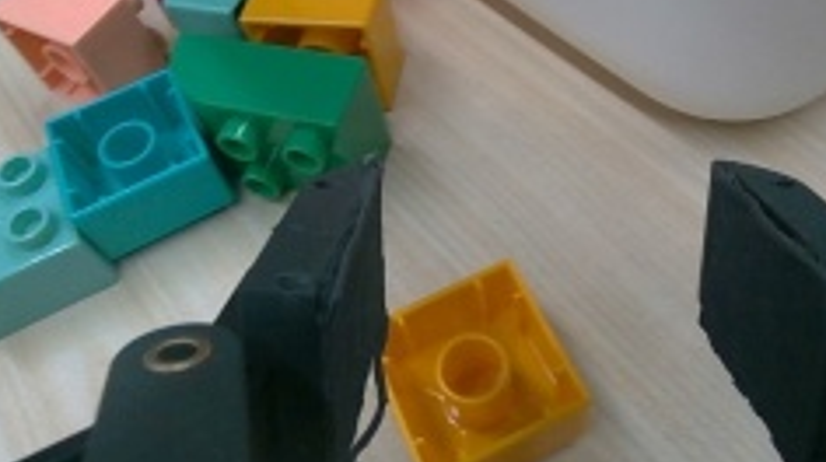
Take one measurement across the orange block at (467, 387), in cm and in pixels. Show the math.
True size ~ 3.1 cm
Edges: (401, 421), (557, 343)
Size in pixels = sqrt((557 - 401)**2 + (421 - 343)**2) = 174 px
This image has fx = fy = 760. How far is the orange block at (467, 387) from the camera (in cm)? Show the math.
Distance = focal length * true size / size in pixels = 760 * 3.1 / 174 = 13.5 cm
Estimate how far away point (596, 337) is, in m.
0.159
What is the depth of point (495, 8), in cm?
21.8
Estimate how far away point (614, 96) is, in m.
0.196
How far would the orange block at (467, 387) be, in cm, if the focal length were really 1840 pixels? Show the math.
Distance = focal length * true size / size in pixels = 1840 * 3.1 / 174 = 32.8 cm
